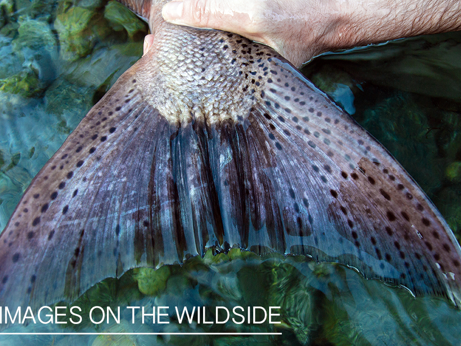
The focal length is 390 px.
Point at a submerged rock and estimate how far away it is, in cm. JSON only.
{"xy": [152, 279], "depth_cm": 33.7}
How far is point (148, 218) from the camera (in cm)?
28.2
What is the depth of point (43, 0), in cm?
46.8
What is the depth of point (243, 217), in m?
0.289
